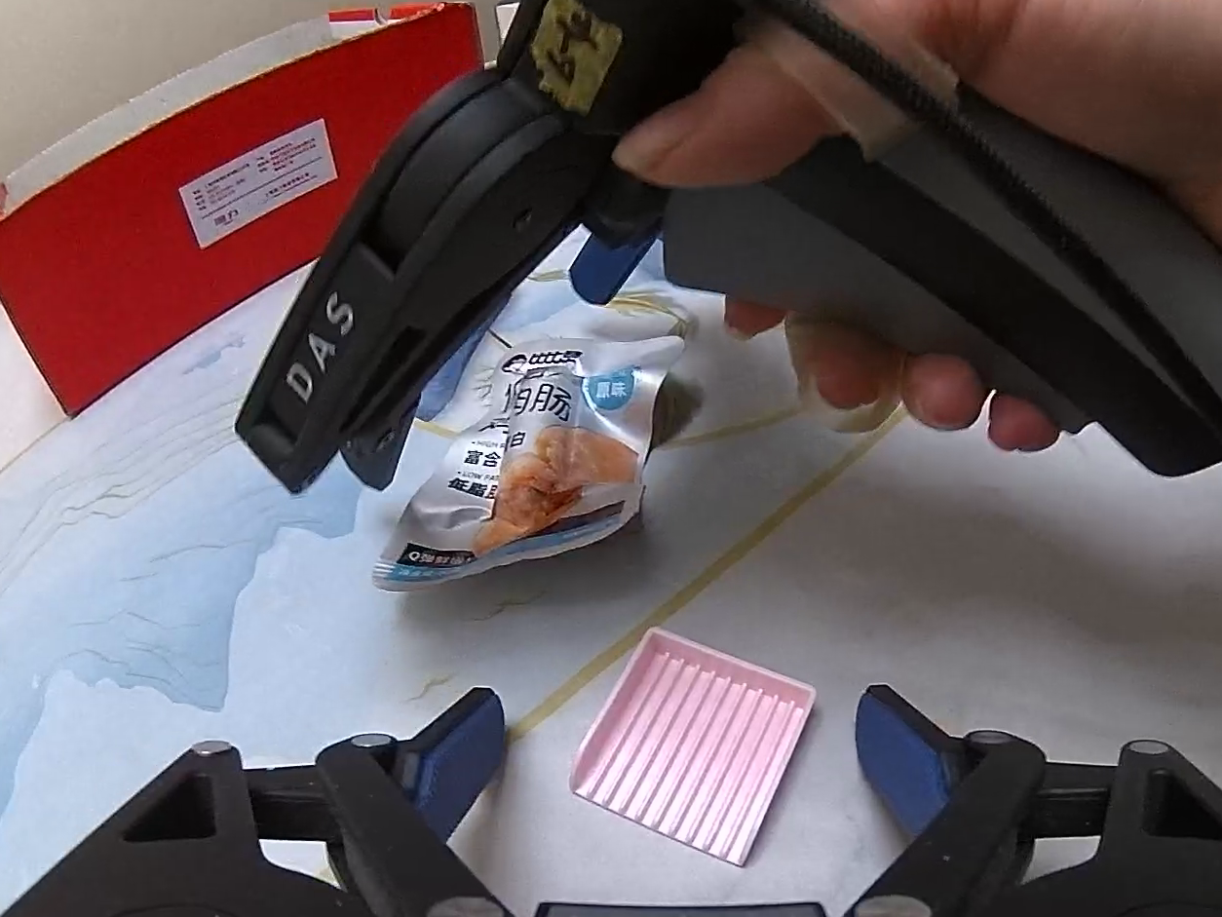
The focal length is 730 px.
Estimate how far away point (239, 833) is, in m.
0.07
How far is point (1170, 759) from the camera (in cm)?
8.1
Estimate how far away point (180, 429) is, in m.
0.25
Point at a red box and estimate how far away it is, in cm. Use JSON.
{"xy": [198, 191], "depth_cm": 26.0}
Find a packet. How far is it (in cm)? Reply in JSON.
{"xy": [544, 473], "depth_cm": 19.6}
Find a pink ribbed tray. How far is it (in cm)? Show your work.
Pixel: (690, 745)
Opposite edges: (606, 703), (779, 779)
Size in pixels = √((779 − 606)² + (779 − 703)²) = 189 px
True size ≈ 4.3 cm
Distance = focal length × true size / size in pixels = 730 × 4.3 / 189 = 16.6 cm
